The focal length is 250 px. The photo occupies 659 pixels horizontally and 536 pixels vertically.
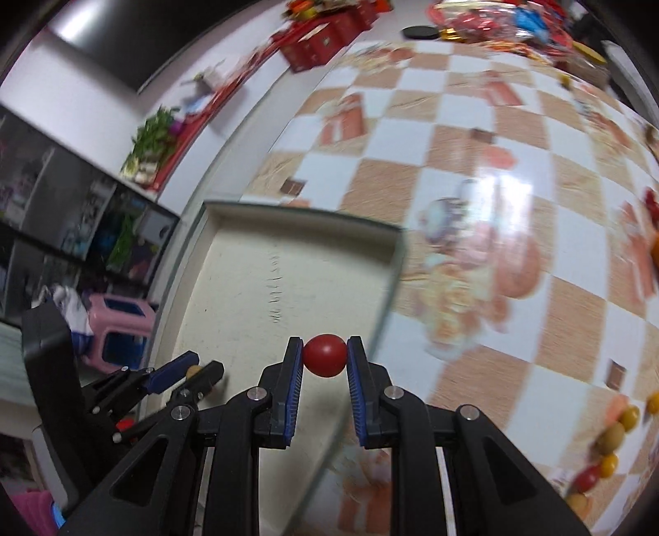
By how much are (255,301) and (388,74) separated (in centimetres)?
34.1

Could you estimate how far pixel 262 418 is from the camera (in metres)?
0.068

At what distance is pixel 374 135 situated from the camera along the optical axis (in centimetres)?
23.2

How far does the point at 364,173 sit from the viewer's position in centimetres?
22.2

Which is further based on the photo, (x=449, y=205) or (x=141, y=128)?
(x=141, y=128)

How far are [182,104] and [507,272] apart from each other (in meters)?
1.887

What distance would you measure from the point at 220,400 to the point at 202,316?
0.088 m

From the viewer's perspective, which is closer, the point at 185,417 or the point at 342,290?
the point at 185,417

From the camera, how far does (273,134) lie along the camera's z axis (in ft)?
4.078

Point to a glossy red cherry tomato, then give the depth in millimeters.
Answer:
(325, 356), 107 millimeters

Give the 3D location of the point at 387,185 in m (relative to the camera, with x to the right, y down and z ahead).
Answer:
(0.057, -0.085, 0.209)

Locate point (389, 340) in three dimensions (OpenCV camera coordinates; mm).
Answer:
(46, 41, 171)

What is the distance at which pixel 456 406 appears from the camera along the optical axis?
0.138 m

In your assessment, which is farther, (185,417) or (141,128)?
(141,128)

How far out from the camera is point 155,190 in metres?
1.093

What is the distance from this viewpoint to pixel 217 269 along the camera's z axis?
0.249 metres

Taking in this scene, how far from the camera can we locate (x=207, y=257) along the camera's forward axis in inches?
10.29

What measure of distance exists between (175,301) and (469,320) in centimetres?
27.2
